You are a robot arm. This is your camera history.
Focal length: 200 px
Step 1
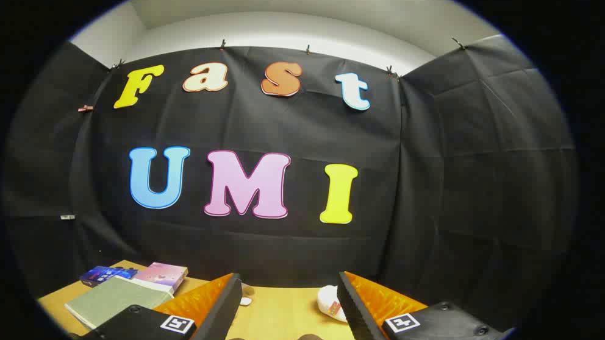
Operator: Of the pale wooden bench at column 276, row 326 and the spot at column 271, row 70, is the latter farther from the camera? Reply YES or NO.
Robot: YES
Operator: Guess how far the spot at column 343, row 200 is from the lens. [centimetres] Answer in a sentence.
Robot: It's 91.1 cm away.
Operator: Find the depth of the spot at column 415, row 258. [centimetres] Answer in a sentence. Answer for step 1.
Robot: I'd say 74.8 cm.
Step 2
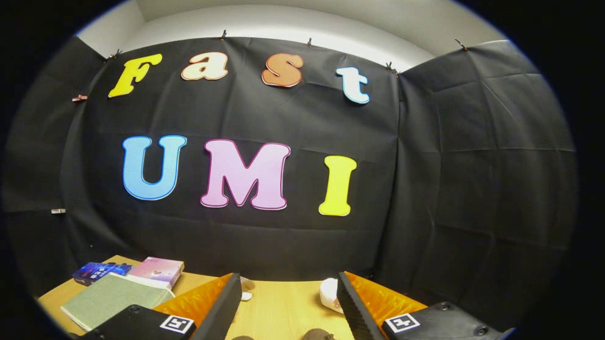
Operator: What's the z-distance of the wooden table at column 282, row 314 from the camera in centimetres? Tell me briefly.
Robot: Roughly 44.3 cm.
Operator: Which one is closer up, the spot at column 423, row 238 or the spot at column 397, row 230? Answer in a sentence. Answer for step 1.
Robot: The spot at column 423, row 238 sits closer.
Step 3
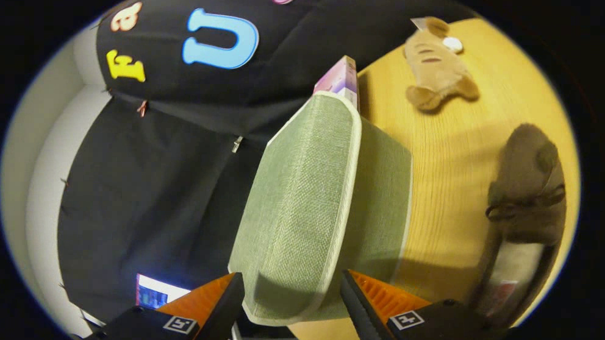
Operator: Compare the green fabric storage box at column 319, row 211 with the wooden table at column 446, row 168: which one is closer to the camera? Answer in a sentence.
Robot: The green fabric storage box is closest.
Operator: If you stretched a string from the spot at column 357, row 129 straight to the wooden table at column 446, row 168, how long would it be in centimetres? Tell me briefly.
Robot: Just about 14.6 cm.
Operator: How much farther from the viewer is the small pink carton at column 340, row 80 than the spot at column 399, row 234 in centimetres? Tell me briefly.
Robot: Approximately 17.9 cm.
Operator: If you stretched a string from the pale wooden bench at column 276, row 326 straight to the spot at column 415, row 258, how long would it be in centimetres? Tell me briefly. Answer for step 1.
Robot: Close to 71.1 cm.
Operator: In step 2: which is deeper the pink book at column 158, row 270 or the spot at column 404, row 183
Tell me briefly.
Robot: Probably the spot at column 404, row 183.
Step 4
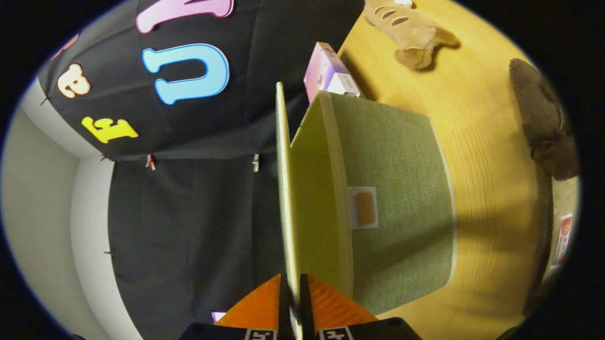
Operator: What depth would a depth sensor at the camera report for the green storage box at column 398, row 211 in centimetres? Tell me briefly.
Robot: Roughly 17.6 cm.
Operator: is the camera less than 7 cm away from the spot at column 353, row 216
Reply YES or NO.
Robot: NO
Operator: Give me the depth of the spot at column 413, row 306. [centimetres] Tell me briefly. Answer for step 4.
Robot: Roughly 23.6 cm from the viewpoint.
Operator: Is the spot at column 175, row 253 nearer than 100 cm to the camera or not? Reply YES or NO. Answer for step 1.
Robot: YES
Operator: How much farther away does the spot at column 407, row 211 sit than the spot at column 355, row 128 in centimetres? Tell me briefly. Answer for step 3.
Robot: Approximately 4.8 cm.
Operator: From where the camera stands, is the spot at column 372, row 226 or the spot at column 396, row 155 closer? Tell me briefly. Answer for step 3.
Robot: The spot at column 372, row 226.
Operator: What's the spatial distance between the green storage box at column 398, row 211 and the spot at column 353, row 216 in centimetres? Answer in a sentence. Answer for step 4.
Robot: My estimate is 5.3 cm.
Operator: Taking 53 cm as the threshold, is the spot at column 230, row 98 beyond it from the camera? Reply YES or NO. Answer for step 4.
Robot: YES
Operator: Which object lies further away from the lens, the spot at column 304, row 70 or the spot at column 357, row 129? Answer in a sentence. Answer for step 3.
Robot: The spot at column 304, row 70 sits farther back.
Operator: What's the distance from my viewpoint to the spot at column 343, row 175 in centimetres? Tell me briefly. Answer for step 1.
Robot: 92.8 cm from the camera.
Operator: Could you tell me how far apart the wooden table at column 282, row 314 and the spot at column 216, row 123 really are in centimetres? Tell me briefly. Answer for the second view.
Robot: Around 85.1 cm.
